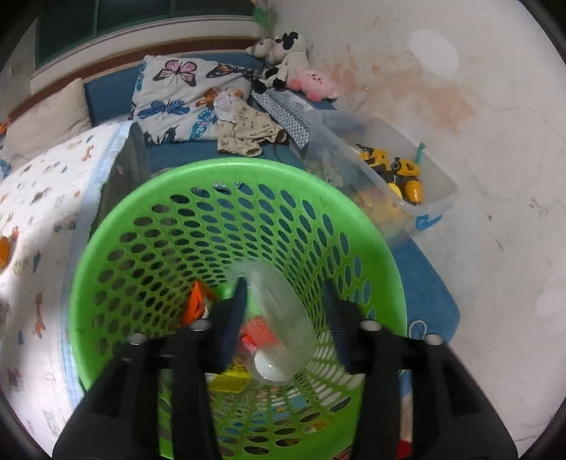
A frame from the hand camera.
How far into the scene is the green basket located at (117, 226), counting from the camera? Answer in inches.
6.4 inches.
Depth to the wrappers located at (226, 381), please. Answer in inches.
8.2 inches.
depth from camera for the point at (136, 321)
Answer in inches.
7.3 inches.
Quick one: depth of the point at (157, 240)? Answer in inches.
8.4 inches.
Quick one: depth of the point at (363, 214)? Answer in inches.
6.6 inches.
